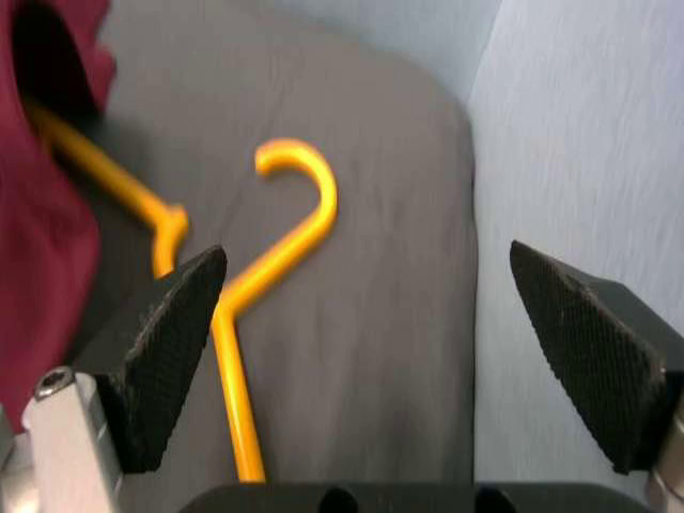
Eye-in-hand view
Q1. Looking at this photo, what's the depth of the point at (x=151, y=361) in centimetres? Number only.
A1. 7.9

Q2. camera to the point at (x=244, y=305) distance pls
Answer in centimetres. Number only.
A2. 21.2

Q3. How far does the camera sit from the point at (x=421, y=61) in centimetres? Number only.
A3. 37.2

Q4. Estimate how far the point at (x=558, y=346) lies from the point at (x=151, y=361) in the physical scene. Answer in centimetres. Number only.
A4. 10.6

Q5. Which is further off, the point at (x=558, y=346) or the point at (x=646, y=401)?
A5. point at (x=558, y=346)

